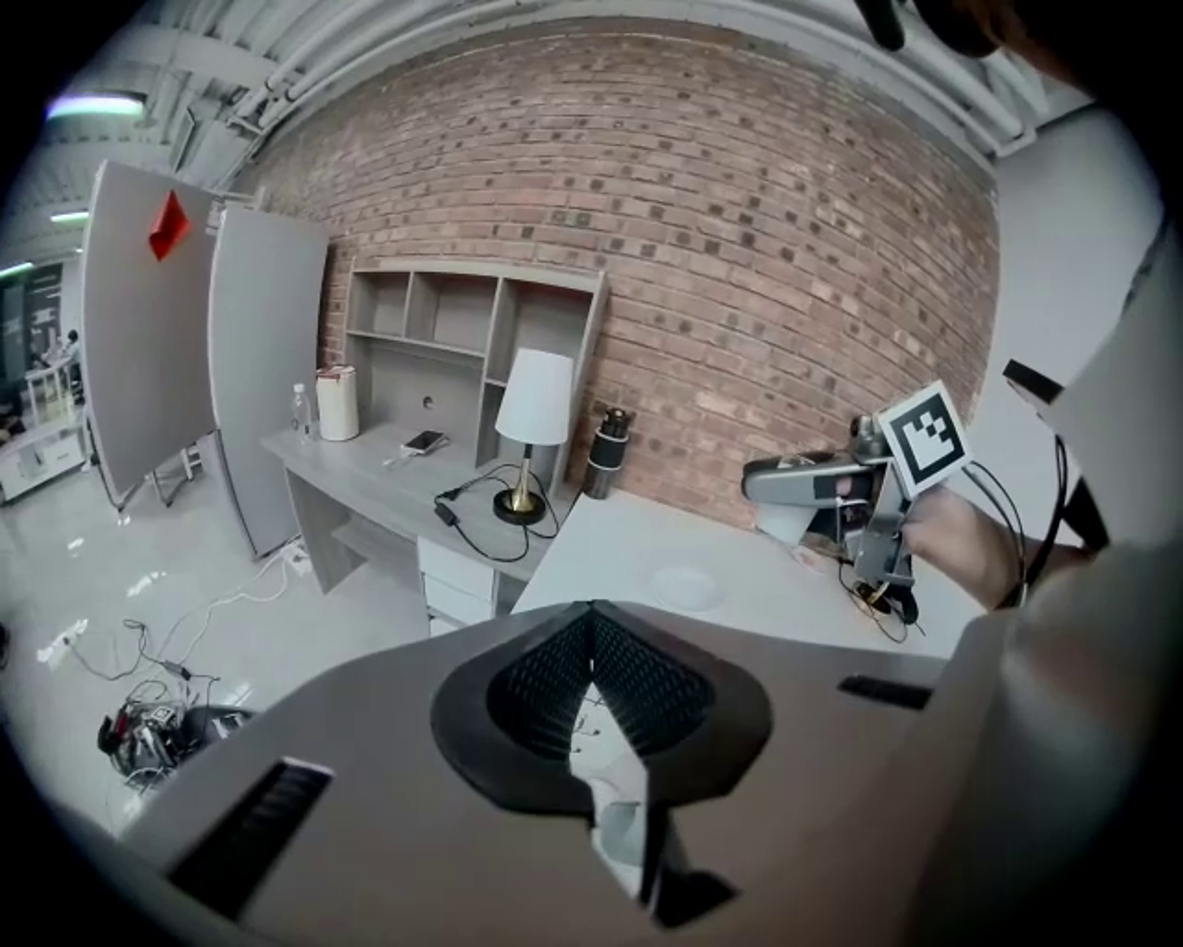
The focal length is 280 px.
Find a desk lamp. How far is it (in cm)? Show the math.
Location: (536, 405)
Opposite edges: (498, 430), (557, 444)
Size in pixels = √((557 − 498)² + (444 − 430)²) = 61 px
Physical size ≈ 12.3 cm
Depth = focal length × physical size / size in pixels = 280 × 12.3 / 61 = 56.5 cm
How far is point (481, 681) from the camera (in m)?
0.051
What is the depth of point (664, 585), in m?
0.542
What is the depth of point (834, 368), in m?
0.632
